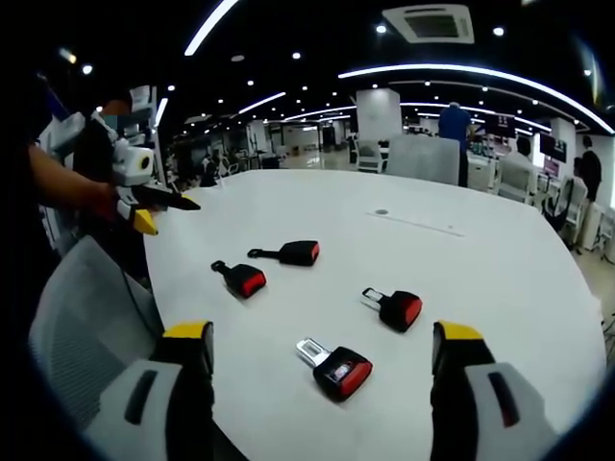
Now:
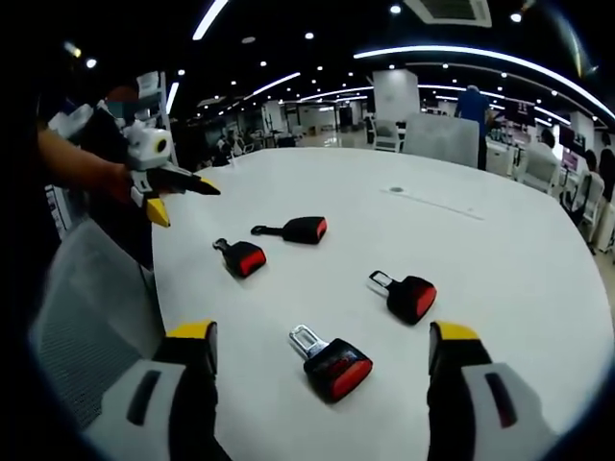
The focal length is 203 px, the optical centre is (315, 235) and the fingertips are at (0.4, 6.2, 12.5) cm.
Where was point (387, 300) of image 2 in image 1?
[379, 312]
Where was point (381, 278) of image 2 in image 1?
[373, 293]
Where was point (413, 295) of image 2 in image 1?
[402, 307]
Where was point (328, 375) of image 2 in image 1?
[335, 378]
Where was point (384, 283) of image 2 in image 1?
[376, 298]
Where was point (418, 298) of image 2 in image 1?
[406, 309]
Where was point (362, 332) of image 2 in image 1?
[360, 340]
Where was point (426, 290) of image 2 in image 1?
[412, 302]
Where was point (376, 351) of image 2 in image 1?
[373, 355]
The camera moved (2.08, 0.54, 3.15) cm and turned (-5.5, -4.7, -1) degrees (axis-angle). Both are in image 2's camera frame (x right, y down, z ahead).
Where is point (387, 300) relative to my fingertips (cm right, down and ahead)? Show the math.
Same point in image 1: (379, 312)
Lens distortion: small
With the camera's turn undone = (379, 312) rotated by (5.5, 4.7, 1) degrees = (394, 294)
Parallax in x = 394 - 387 = 7 px, too small to triangulate
Depth ~ 21.5 cm
Right of the camera ~ 8.4 cm
Down from the camera ~ 7.5 cm
Offset = (right, down, depth) - fingertips = (8.4, 7.5, 21.5) - (0.4, 6.2, 12.5) = (8.0, 1.3, 9.0) cm
Between the fingers? no
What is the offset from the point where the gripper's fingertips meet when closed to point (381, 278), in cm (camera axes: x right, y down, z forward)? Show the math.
Same point in image 1: (373, 293)
Lens distortion: small
With the camera's turn undone = (373, 293) rotated by (5.5, 4.7, 1) degrees = (389, 275)
Parallax in x = 389 - 381 = 8 px, too small to triangulate
Depth ~ 24.8 cm
Right of the camera ~ 8.6 cm
Down from the camera ~ 5.5 cm
Offset = (right, down, depth) - fingertips = (8.6, 5.5, 24.8) - (0.4, 6.2, 12.5) = (8.2, -0.7, 12.3) cm
Between the fingers? no
